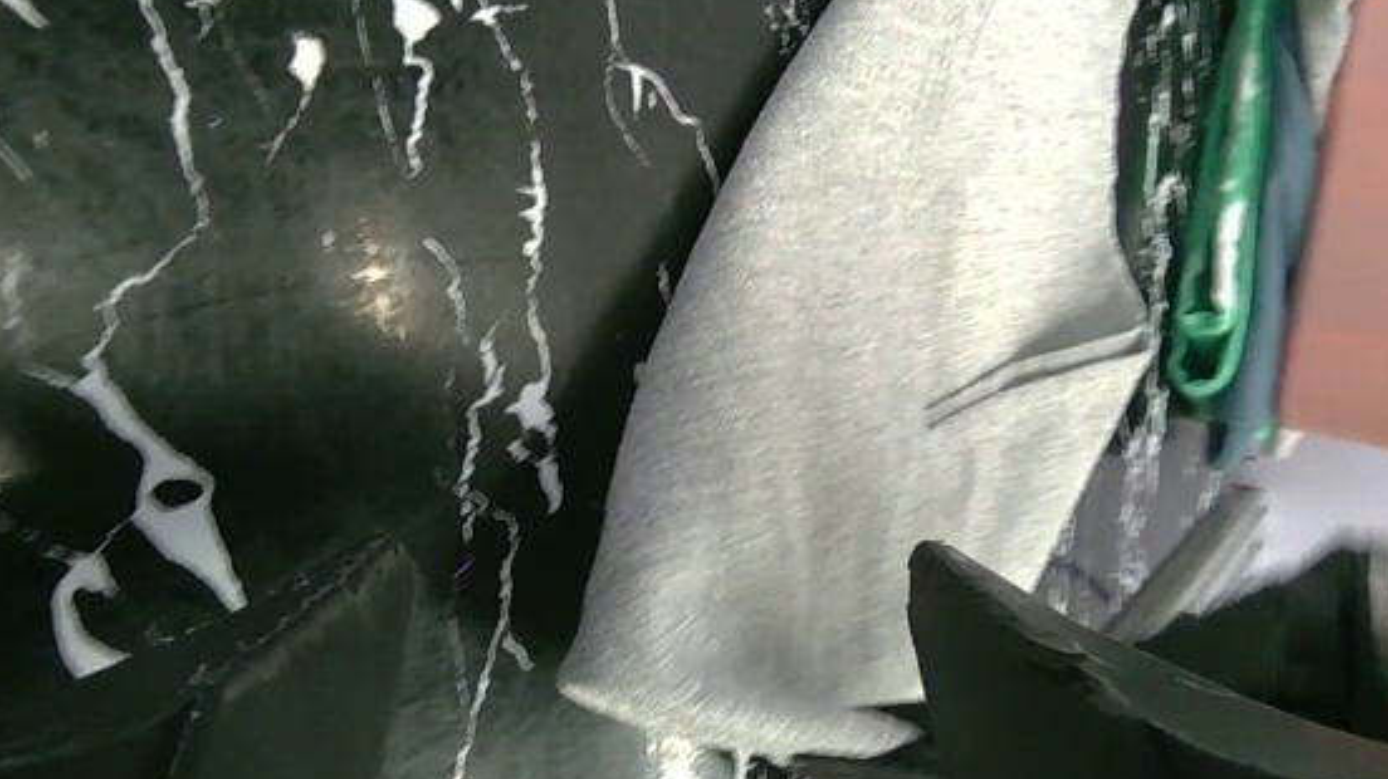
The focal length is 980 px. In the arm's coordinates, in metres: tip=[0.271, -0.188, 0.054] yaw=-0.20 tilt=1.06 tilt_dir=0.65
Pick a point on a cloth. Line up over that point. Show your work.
Cloth: at (903, 353)
Spot straight below the gripper: (473, 517)
Error right in the image ≈ 0.139 m
Error up in the image ≈ 0.025 m
Image right, in the arm's axes = (cos(yaw), sin(yaw)) = (cos(-0.20), sin(-0.20)) = (0.980, -0.199)
Image up, in the arm's axes = (-sin(yaw), cos(yaw)) = (0.199, 0.980)
Move = error right * image right + error up * image up = 0.139 * (0.980, -0.199) + 0.025 * (0.199, 0.980) = (0.141, -0.003) m
Target = tip + move = (0.271, -0.188) + (0.141, -0.003) = (0.412, -0.191) m
Length of the move = sqrt(0.141^2 + (-0.003)^2) = 0.141 m
Lined up to begin with (within 0.02 m)? 0.141 >= 0.02, so no
